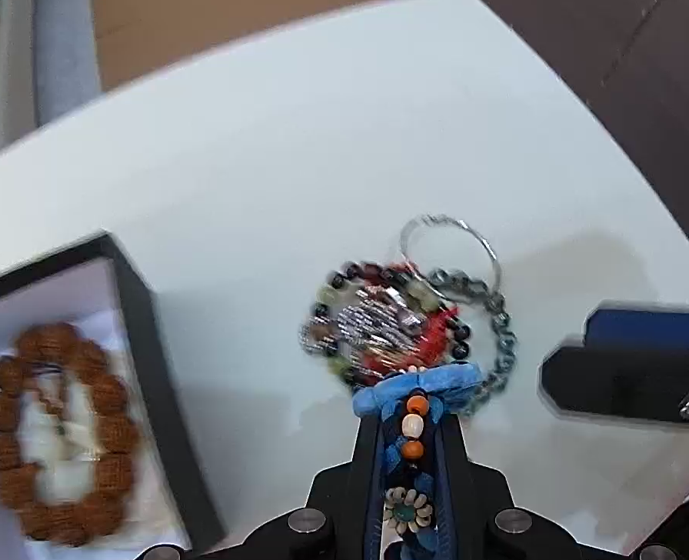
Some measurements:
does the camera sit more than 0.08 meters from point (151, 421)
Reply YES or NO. YES
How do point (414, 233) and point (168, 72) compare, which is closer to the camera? Point (414, 233) is closest.
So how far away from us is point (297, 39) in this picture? Maybe 0.281 meters.
